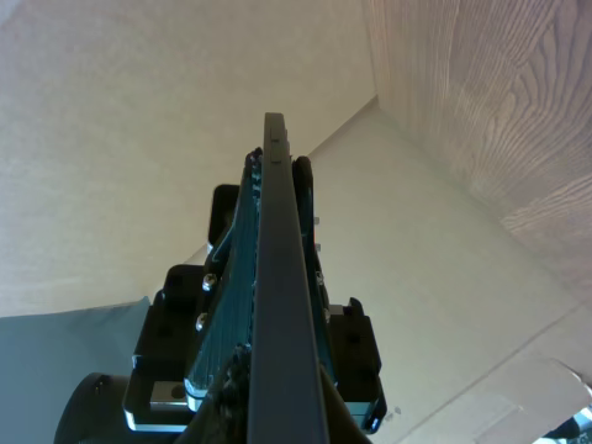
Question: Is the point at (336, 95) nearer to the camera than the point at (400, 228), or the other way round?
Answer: The point at (336, 95).

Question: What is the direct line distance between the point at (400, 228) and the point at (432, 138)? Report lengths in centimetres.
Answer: ~23.6 cm.

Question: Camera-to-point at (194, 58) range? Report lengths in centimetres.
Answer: ~46.0 cm.

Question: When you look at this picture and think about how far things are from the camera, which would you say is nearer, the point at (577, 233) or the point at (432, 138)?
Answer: The point at (577, 233).

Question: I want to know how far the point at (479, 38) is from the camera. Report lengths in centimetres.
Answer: ~41.2 cm.

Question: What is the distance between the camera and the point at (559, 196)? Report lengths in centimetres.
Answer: ~52.3 cm.

